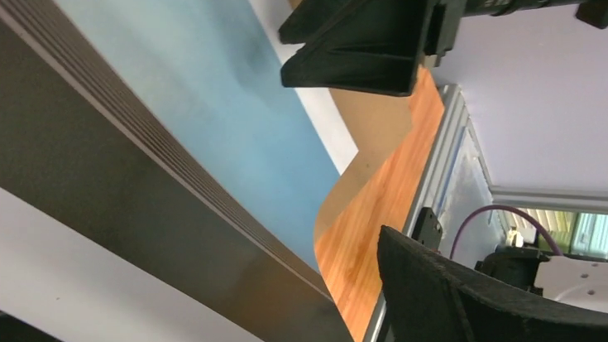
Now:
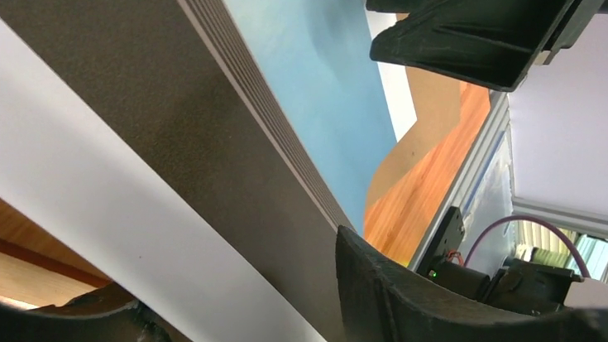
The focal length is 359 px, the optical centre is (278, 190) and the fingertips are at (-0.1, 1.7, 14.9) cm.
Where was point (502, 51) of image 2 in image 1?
[390, 62]
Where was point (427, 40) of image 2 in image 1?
[326, 62]
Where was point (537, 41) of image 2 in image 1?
[415, 49]
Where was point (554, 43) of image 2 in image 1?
[436, 47]
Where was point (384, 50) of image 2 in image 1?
[292, 77]
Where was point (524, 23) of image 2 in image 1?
[401, 36]
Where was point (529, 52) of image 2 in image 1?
[411, 59]
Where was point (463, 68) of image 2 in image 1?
[366, 81]
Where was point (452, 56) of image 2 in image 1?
[352, 72]
